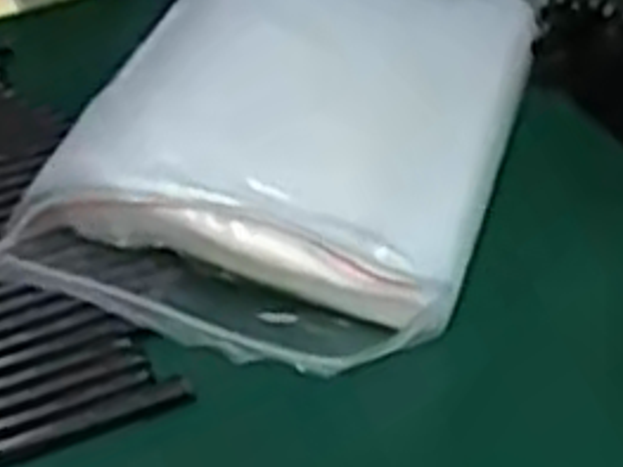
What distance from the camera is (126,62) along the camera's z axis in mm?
493

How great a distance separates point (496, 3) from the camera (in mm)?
561

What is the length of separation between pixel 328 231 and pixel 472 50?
143mm

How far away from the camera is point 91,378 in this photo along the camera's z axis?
40.8 cm

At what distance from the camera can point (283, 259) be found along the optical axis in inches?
16.75

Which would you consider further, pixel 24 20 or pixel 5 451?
pixel 24 20

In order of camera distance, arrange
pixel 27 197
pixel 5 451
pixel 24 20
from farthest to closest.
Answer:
pixel 24 20, pixel 27 197, pixel 5 451

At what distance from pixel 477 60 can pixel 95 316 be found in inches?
7.36

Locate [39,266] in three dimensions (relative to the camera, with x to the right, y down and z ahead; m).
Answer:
(-0.087, 0.011, 0.440)

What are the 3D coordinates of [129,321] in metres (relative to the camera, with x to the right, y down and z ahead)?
(-0.056, 0.027, 0.428)

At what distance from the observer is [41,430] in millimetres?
391

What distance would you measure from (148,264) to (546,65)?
0.625ft

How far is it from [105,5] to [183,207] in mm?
229

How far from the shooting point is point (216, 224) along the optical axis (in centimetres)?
41.6

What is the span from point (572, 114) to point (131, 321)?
0.20m

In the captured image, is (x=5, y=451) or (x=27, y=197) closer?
(x=5, y=451)

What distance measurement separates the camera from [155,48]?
50.0cm

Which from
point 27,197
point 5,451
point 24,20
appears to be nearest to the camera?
point 5,451

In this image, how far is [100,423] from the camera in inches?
15.67

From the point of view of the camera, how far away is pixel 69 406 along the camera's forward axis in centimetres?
39.9

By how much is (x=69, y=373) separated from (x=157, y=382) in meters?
0.03

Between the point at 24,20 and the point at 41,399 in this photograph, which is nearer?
the point at 41,399

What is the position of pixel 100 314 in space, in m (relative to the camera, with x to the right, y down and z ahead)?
(-0.065, 0.025, 0.431)
